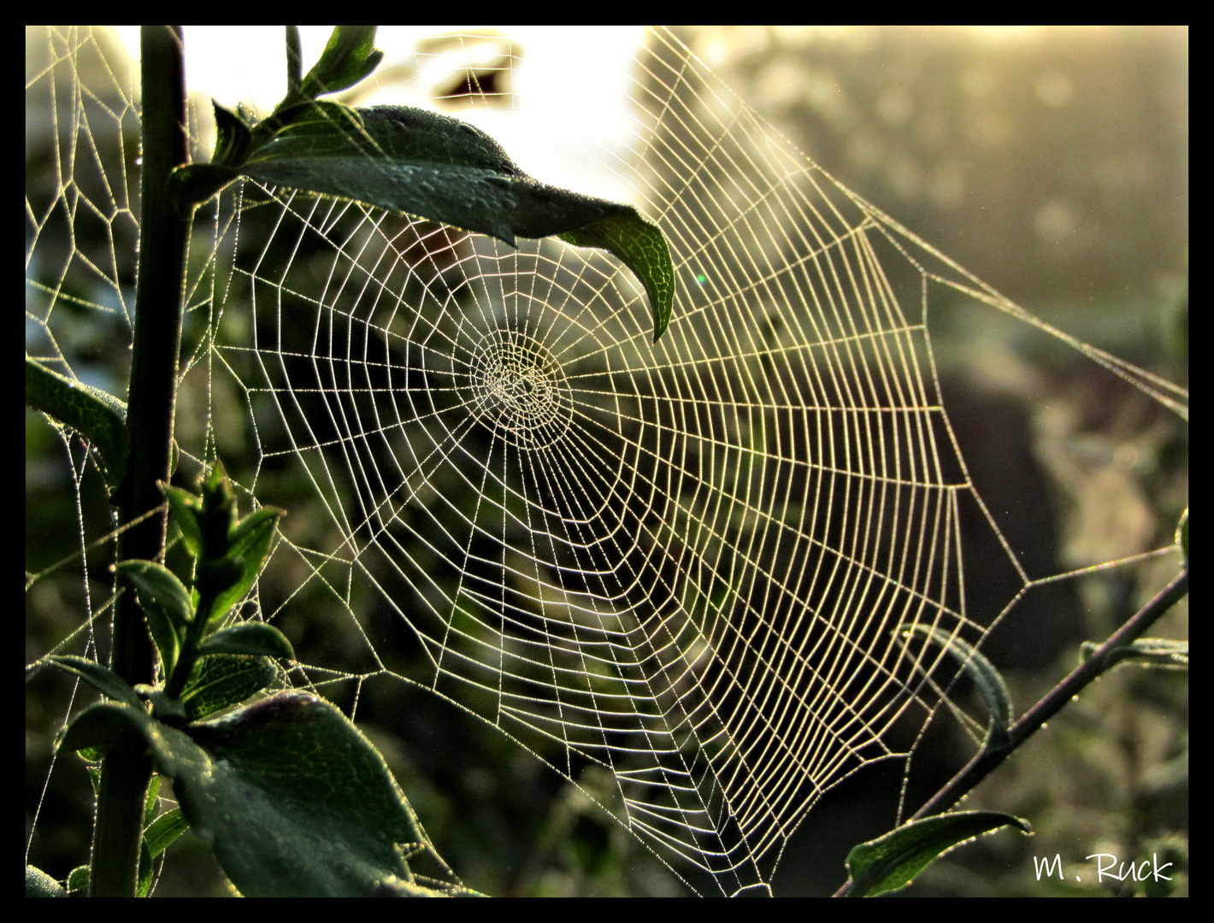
Taking depth into account, what's the distance between the branch at pixel (144, 438) and the dewy leaf at pixel (454, 185)?

9 centimeters

For the branch at pixel (144, 438), is its width over 2 centimeters? Yes or no?

no

